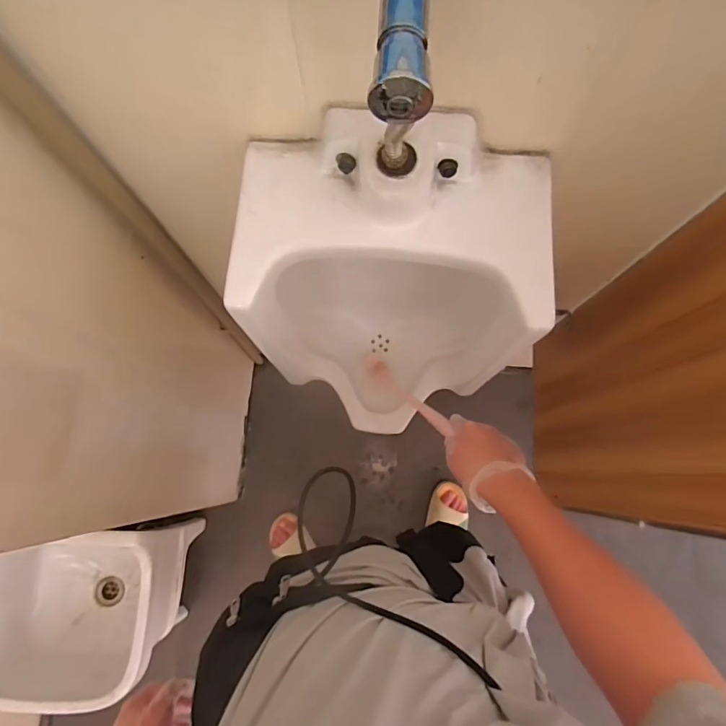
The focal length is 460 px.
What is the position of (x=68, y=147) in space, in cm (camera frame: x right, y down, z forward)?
(-32.7, -24.0, 51.1)

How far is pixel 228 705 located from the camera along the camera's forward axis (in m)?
0.416

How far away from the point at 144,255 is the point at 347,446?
866 mm

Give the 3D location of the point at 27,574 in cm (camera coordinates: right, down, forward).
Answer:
(-77.0, 48.6, 105.4)

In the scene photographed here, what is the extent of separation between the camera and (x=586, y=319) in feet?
2.857

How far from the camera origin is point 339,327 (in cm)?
90.5

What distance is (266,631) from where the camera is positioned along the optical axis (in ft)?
1.536

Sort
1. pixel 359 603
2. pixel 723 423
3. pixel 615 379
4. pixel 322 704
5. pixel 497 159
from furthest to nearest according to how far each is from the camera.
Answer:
pixel 615 379
pixel 723 423
pixel 497 159
pixel 359 603
pixel 322 704

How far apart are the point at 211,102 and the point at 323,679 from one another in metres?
0.540

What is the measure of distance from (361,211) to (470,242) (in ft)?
0.393

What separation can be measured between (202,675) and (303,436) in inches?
37.97

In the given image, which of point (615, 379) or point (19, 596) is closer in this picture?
point (615, 379)

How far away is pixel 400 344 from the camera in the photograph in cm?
90.6

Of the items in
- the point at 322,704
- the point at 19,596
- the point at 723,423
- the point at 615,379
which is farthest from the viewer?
the point at 19,596

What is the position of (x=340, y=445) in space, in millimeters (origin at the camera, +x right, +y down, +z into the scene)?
(-68, 256, 1421)

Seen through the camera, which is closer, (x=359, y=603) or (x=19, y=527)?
(x=359, y=603)

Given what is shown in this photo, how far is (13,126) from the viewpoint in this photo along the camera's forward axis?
453mm

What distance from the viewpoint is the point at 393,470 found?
137.3 cm

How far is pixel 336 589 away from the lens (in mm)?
437

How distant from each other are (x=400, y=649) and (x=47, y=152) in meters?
0.601

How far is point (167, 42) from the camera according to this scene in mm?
427

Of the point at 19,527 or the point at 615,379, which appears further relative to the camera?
the point at 615,379

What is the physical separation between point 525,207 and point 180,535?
1.106 meters
